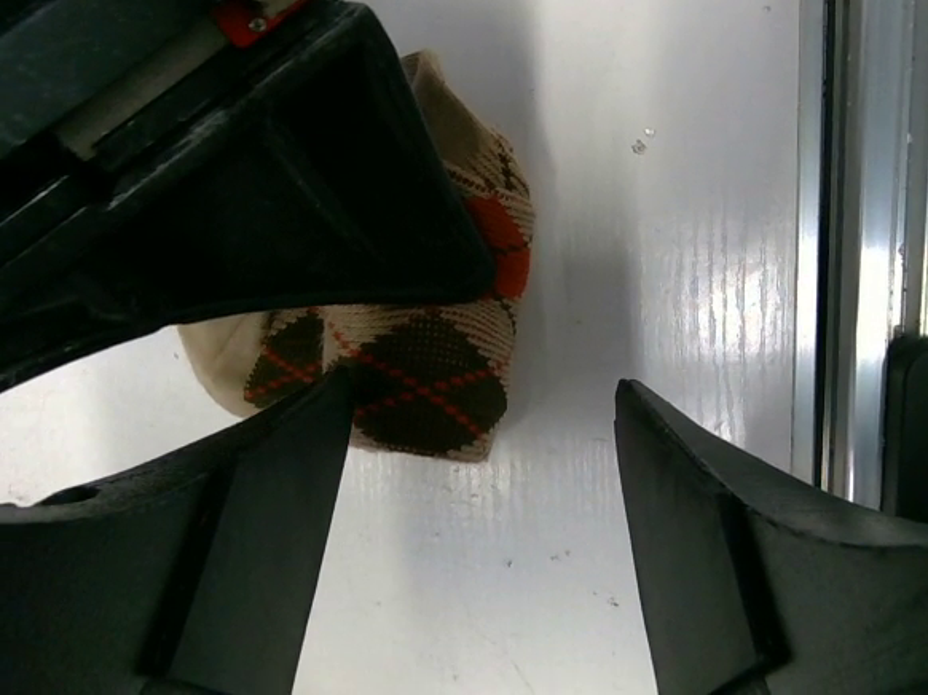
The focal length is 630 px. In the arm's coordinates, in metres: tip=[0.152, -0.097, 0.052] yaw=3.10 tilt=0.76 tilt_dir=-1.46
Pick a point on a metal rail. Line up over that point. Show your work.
Metal rail: pixel (917, 169)
Going straight down, the gripper lands at: (487, 384)
Error right in the image ≈ 0.113 m
Error up in the image ≈ 0.056 m
Image right, in the arm's axes = (cos(yaw), sin(yaw)) = (cos(3.10), sin(3.10)) = (-0.999, 0.042)
Image up, in the arm's axes = (-sin(yaw), cos(yaw)) = (-0.042, -0.999)
Move = error right × image right + error up × image up = 0.113 × (-0.999, 0.042) + 0.056 × (-0.042, -0.999) = (-0.115, -0.051) m
New position = tip + move = (0.152, -0.097) + (-0.115, -0.051) = (0.037, -0.148) m
Distance to move = √((-0.115)² + (-0.051)²) = 0.126 m
Lined up to begin with (within 0.02 m)? 0.126 ≥ 0.02, so no
